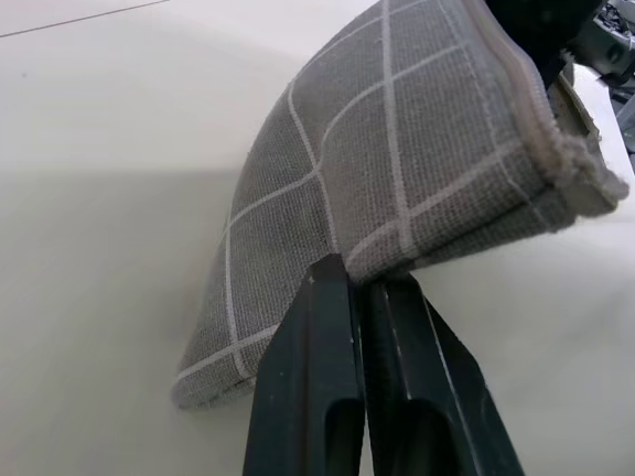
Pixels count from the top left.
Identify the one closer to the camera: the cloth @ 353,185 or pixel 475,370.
pixel 475,370
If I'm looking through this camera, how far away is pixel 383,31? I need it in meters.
0.121
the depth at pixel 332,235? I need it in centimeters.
10.2
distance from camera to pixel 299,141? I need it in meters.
0.133
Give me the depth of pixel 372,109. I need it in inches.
4.0
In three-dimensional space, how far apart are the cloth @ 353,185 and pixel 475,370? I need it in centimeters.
4.7
